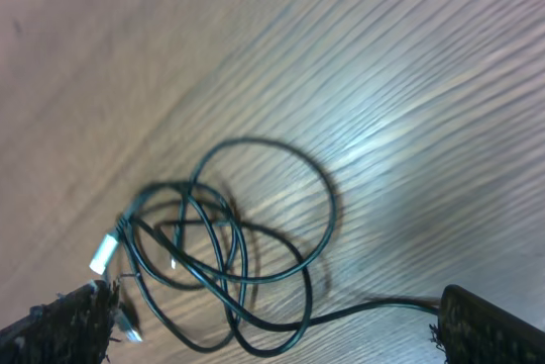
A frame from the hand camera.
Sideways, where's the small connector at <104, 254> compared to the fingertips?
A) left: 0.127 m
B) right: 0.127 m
A

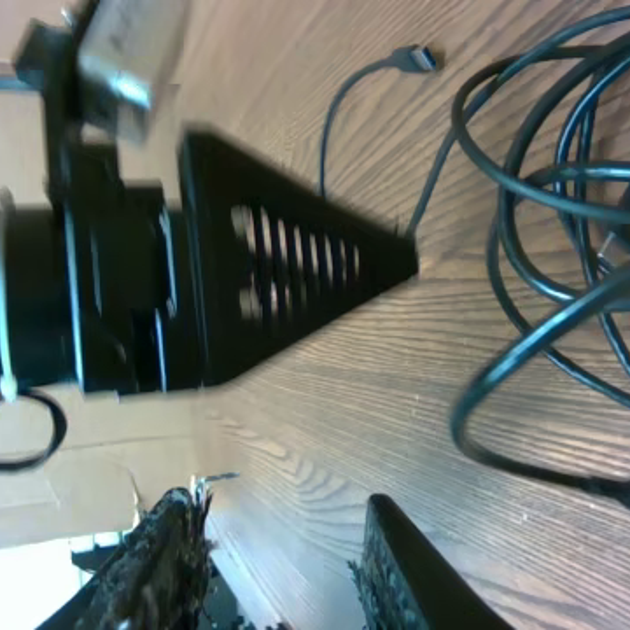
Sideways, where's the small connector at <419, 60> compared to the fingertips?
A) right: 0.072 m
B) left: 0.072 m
A

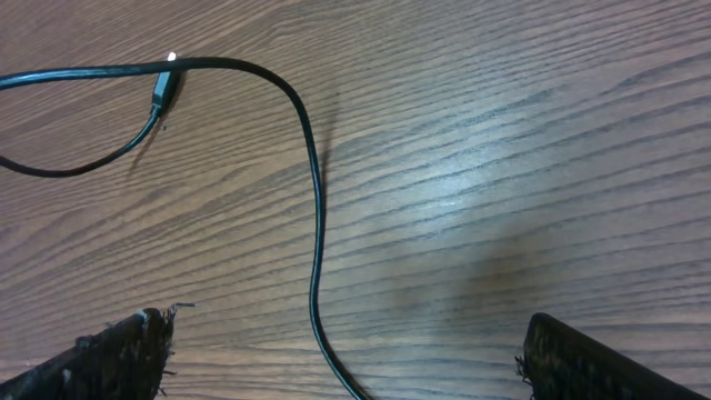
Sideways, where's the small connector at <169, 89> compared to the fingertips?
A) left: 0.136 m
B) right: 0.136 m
A

